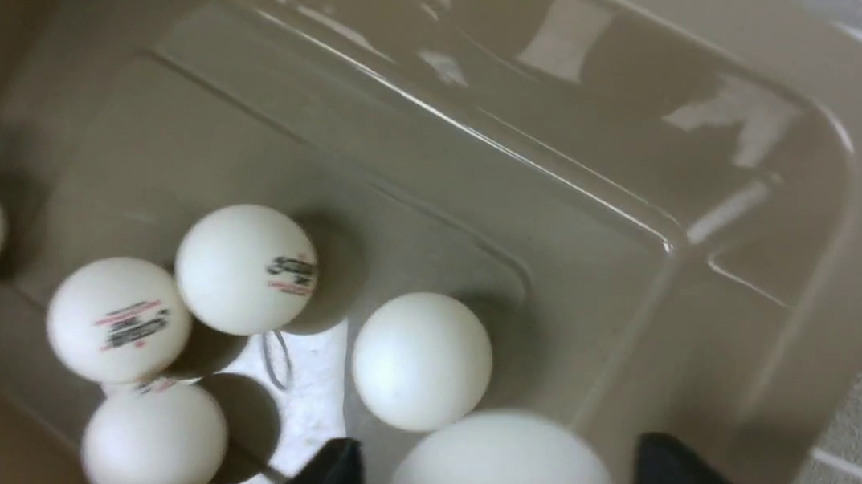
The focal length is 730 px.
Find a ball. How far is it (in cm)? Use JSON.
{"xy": [247, 255], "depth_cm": 21.0}
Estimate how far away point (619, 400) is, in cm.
22.0
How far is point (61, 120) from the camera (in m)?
0.27
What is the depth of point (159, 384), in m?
0.22
